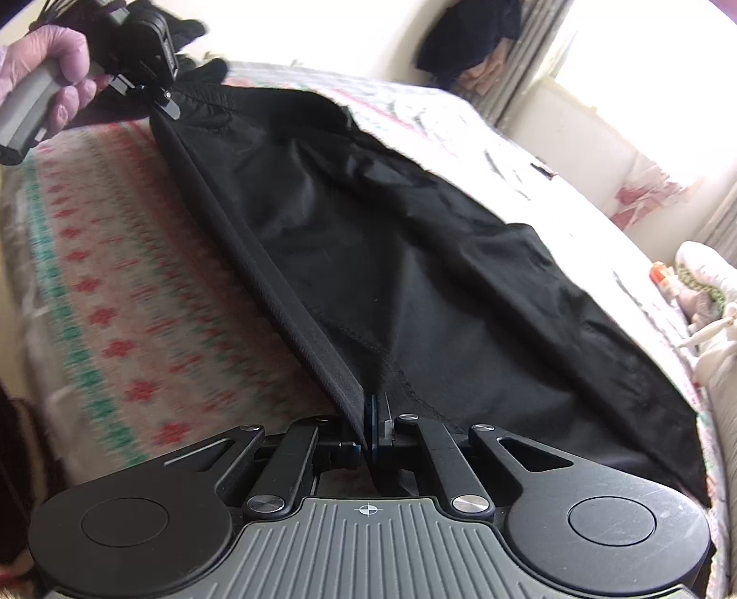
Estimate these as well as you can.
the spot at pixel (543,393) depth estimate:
25.0 cm
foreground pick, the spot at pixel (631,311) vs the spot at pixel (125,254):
The spot at pixel (125,254)
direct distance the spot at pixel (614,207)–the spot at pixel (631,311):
190.0 cm
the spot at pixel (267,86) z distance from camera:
60.0 cm
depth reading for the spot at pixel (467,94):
215.2 cm
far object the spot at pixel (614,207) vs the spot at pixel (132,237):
The spot at pixel (614,207)
